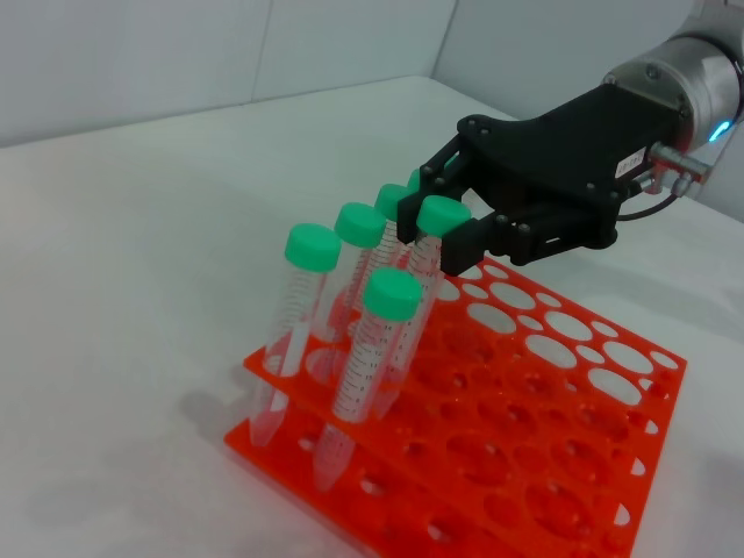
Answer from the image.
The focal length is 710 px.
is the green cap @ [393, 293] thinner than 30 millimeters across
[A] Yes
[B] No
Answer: A
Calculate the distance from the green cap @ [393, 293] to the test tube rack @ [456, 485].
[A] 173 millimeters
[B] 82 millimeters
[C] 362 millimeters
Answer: B
